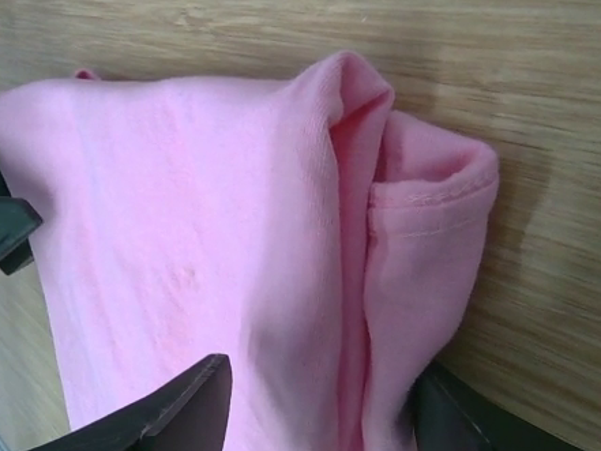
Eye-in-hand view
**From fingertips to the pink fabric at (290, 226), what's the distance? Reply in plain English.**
4.8 cm in a straight line.

